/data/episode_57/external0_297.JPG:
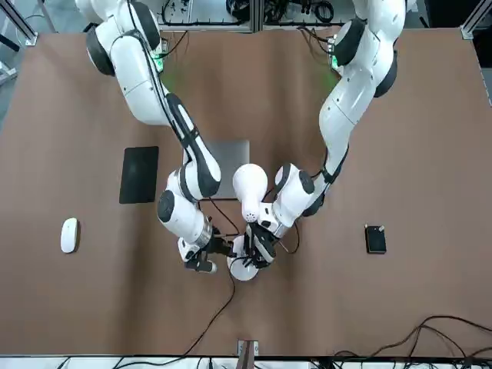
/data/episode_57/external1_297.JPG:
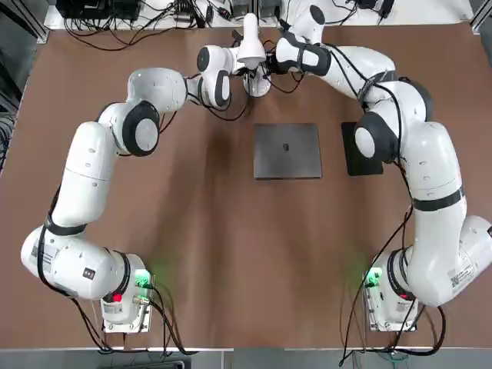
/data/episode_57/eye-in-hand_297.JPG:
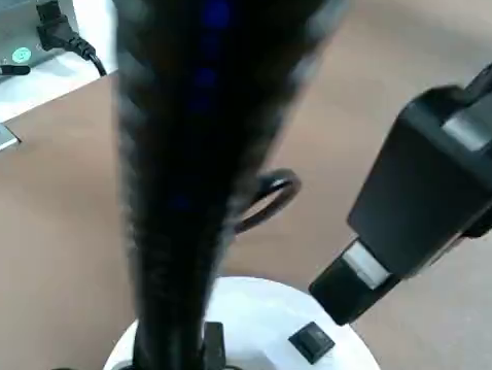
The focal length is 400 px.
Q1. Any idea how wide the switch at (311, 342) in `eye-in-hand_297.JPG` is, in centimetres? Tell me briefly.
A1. Just about 1.6 cm.

